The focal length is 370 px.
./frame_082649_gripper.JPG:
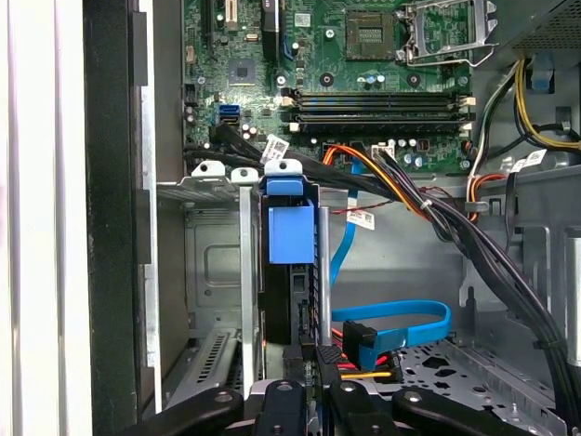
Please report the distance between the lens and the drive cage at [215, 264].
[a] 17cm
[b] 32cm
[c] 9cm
b
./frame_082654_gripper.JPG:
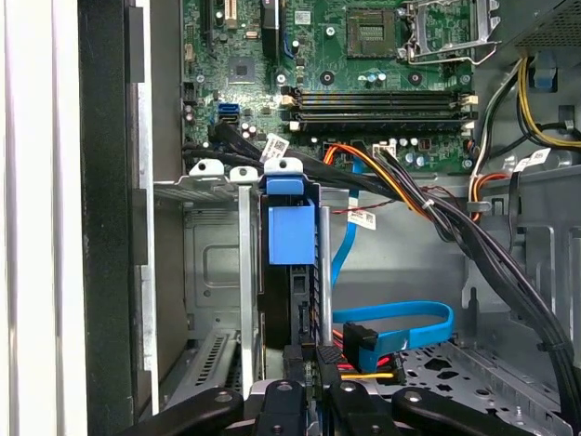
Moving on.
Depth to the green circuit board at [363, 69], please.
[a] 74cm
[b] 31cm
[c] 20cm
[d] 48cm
b
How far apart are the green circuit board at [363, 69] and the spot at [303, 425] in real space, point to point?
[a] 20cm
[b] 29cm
b
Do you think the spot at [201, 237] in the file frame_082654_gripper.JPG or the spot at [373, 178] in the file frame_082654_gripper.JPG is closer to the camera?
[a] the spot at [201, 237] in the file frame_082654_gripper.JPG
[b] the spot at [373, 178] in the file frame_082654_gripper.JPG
b
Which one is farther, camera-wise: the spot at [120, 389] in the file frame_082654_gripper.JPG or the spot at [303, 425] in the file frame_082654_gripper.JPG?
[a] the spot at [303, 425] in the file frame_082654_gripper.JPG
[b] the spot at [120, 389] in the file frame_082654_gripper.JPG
b
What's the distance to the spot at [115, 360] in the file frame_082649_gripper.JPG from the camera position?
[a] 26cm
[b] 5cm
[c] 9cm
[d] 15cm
d
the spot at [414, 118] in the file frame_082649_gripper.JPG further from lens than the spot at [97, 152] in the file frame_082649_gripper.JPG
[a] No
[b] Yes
b
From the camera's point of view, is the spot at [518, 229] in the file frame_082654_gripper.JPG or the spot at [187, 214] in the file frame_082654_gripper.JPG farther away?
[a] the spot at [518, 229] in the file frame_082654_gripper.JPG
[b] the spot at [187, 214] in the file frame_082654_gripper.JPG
b
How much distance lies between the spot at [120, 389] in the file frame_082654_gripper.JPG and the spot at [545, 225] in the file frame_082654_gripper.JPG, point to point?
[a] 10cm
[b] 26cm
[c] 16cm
b
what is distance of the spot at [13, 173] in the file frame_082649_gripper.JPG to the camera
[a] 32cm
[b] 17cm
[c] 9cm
a
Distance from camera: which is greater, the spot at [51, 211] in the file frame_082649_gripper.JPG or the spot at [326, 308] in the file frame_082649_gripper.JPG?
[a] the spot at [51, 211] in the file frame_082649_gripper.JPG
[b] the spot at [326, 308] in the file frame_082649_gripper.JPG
a
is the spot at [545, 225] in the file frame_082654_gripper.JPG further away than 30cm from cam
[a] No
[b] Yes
a
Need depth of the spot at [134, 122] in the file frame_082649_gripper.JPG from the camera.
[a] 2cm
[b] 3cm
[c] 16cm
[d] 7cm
c
